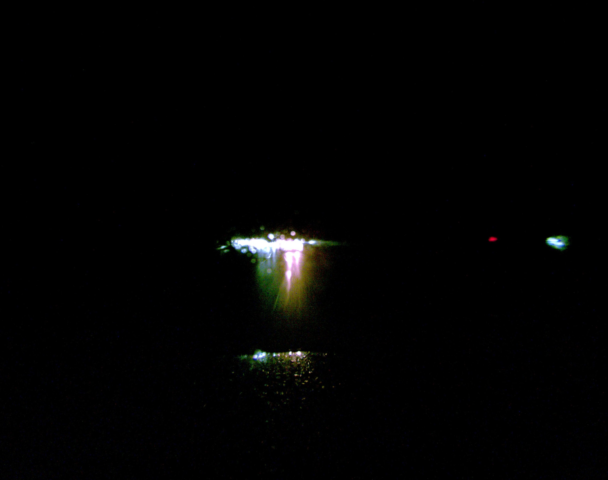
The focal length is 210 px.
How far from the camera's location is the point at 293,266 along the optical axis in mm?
13914

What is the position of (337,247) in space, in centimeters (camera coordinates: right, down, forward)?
(499, 79, 3338)

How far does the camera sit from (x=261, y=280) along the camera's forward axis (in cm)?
929

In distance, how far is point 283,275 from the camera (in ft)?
33.9

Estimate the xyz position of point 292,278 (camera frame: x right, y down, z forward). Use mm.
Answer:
(-543, 1604, 9391)

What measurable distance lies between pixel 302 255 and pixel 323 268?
1070 centimetres

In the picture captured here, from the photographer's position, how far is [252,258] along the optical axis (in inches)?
805

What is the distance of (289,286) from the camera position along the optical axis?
25.5 ft

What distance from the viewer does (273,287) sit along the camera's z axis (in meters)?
7.88

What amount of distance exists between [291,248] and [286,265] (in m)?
17.2

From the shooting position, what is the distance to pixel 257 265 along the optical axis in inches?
591

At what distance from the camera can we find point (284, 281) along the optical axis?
8.86m

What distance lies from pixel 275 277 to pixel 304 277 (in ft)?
4.41

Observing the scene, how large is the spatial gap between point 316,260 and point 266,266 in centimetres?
389

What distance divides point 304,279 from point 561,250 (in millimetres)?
22102

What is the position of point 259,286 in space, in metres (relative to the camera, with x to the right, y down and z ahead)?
(-1.73, 1.68, 8.04)

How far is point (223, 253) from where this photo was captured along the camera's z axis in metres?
21.6
